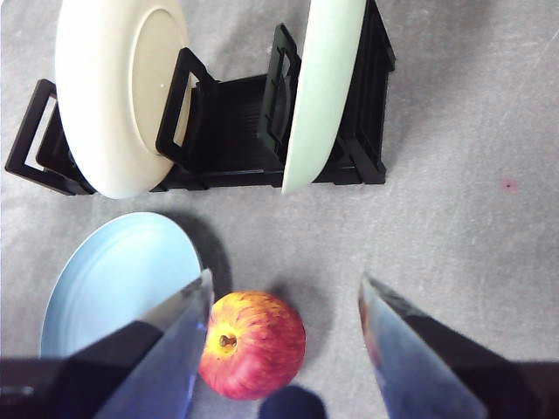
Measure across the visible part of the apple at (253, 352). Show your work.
Real span ≈ 6.8 cm
Opposite edges: (243, 399), (266, 293)
Span in the image = √((266 − 243)² + (399 − 293)²) = 108 px
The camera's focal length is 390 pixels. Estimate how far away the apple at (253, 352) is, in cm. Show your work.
Distance from the camera = focal length × real span ÷ span in the image = 390 × 6.8 ÷ 108 = 24.6 cm
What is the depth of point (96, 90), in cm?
24.9
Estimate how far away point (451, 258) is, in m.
0.270
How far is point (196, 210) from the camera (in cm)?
38.8
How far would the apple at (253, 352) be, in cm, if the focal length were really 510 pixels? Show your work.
Distance from the camera = focal length × real span ÷ span in the image = 510 × 6.8 ÷ 108 = 32.1 cm
